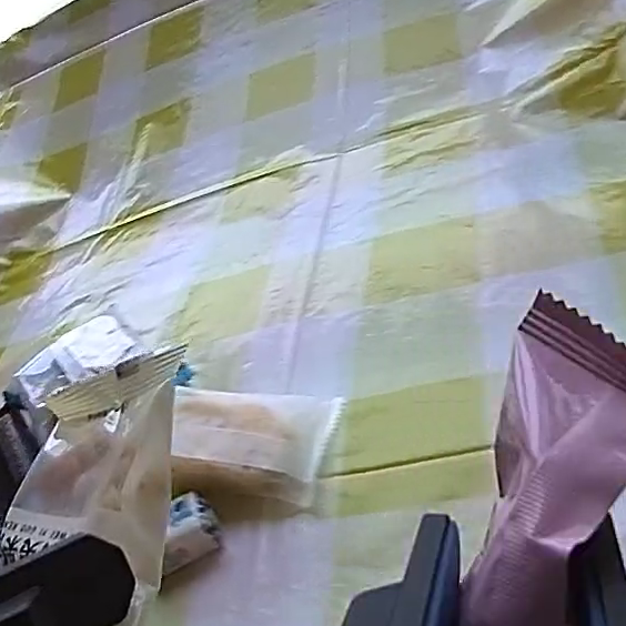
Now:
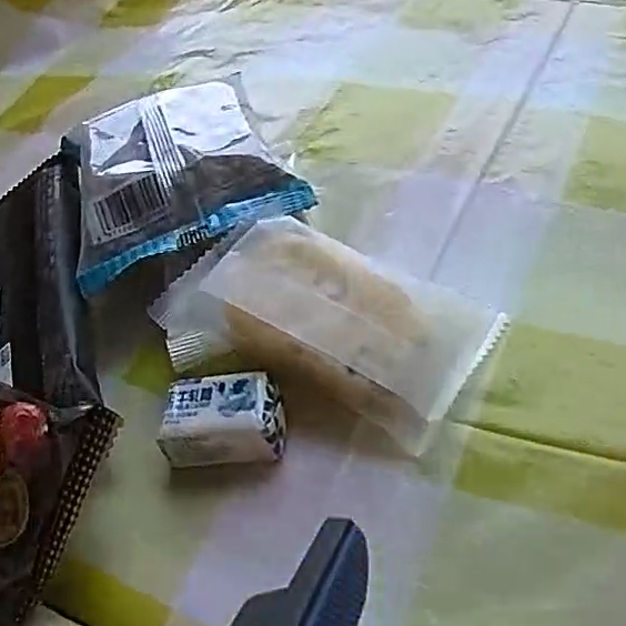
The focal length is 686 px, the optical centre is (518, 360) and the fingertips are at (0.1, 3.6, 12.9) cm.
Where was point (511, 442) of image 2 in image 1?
[369, 474]
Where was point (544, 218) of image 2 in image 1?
[354, 324]
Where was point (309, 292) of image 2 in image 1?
[203, 428]
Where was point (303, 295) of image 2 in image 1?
[200, 431]
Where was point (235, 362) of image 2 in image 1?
[171, 491]
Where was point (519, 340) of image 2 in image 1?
[356, 410]
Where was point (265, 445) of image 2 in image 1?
[208, 537]
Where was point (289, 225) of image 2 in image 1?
[179, 392]
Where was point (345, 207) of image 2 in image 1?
[217, 373]
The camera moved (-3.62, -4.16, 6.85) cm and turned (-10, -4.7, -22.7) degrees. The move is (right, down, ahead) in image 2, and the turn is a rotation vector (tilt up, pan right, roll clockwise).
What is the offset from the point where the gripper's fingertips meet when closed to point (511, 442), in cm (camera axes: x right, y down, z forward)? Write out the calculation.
Match in image 1: (369, 474)
Lens distortion: small
Corrected for the turn = (369, 474) rotated by (10, 4.7, 22.7) degrees = (418, 302)
Parallax in y = 302 - 442 = -140 px
Pixels from centre = 302 - 360 = -58 px
Depth = (focal length * move down - pixels from centre * move ahead) / parallax = (686 * (-4.16) - (-58) * 6.85) / (-140) = (-2853.76 - (-397.3)) / (-140) = -2456.46 / (-140) = 17.5 cm
Right of the camera = (x - centre x) * depth / focal length = (511 - 518) * 17.5 / 686 = -0.2 cm
Down from the camera = (y - centre y) * depth / focal length = (442 - 360) * 17.5 / 686 = 2.1 cm
Offset = (right, down, depth) - fingertips = (-0.2, 2.1, 17.5) - (0.1, 3.6, 12.9) = (-0.3, -1.5, 4.6) cm
Is that point where the fingertips would close? no
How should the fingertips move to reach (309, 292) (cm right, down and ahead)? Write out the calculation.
Match in image 1: (203, 428)
Lens distortion: significant, but it mostly cancels in the depth
Corrected for the turn = (203, 428) rotated by (10, 4.7, 22.7) degrees = (285, 197)
Parallax in y = 197 - 292 = -95 px
Pixels from centre = 197 - 360 = -163 px
Depth = (focal length * move down - pixels from centre * move ahead) / parallax = (686 * (-4.16) - (-163) * 6.85) / (-95) = (-2853.76 - (-1116.55)) / (-95) = -1737.21 / (-95) = 18.3 cm
Right of the camera ~ -5.8 cm
Down from the camera ~ -1.9 cm
Offset = (right, down, depth) - fingertips = (-5.8, -1.9, 18.3) - (0.1, 3.6, 12.9) = (-5.9, -5.5, 5.4) cm
Is that point where the fingertips would close? no
